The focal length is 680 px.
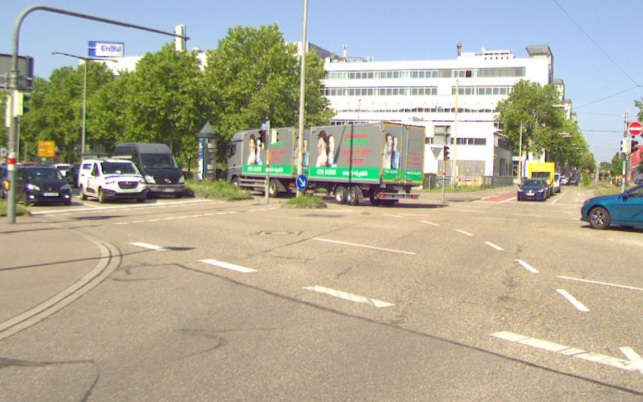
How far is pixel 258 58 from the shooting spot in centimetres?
6542

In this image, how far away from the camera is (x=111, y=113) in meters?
73.5

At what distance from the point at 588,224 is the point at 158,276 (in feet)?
47.5

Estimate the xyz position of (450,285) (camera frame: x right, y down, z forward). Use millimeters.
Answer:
(1686, 1060, 8847)

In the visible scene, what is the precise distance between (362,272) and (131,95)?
5782cm

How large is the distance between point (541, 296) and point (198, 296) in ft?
13.5

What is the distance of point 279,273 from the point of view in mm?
9822

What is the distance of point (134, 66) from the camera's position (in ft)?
253

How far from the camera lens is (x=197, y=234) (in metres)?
15.0

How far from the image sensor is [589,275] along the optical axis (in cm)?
987

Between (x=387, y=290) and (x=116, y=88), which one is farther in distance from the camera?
(x=116, y=88)

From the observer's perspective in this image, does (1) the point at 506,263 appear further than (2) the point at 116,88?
No

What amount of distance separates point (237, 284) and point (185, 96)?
5634 cm

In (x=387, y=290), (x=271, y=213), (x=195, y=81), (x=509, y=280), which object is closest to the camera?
(x=387, y=290)

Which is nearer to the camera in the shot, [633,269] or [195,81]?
[633,269]

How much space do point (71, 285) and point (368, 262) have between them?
14.7ft

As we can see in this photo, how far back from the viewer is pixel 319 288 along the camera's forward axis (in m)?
8.71

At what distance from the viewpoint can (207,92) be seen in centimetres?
6458

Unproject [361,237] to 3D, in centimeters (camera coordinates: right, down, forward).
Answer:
(90, 75, 1491)

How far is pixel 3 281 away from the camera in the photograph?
8704mm

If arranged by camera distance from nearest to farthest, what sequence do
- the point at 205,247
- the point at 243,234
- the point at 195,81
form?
1. the point at 205,247
2. the point at 243,234
3. the point at 195,81

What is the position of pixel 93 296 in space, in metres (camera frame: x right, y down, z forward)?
(-2.64, 1.07, 8.08)

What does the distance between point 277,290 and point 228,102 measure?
196 feet
